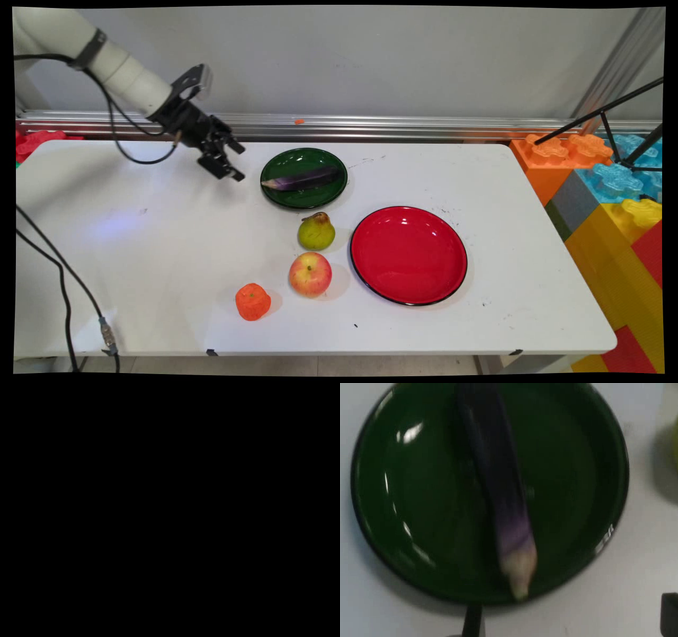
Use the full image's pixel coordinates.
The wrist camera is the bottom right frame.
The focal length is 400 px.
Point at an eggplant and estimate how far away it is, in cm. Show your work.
Location: (500, 496)
Endpoints: (482, 492), (521, 483)
Apparent span = √((521 - 482)² + (492 - 483)²) = 40 px
Physical span ≈ 3.1 cm
Depth = focal length × physical span / apparent span = 400 × 3.1 / 40 = 31.0 cm
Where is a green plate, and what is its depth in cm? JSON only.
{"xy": [410, 517], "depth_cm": 33.5}
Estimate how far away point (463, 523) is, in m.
0.333
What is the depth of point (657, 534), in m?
0.332
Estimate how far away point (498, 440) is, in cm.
32.2
